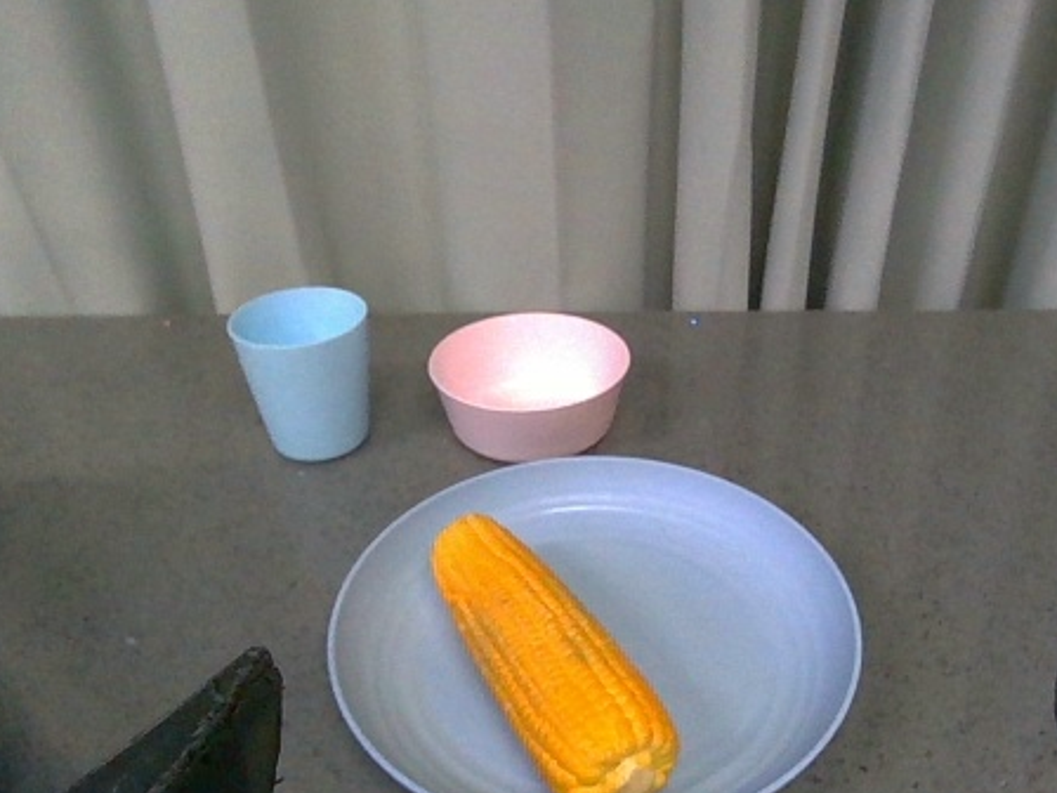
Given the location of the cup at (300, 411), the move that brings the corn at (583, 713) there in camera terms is 16.1 cm to the left, 11.8 cm up and 19.5 cm forward.
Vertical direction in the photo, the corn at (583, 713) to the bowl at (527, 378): up.
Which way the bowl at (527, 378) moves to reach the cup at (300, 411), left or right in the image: left.
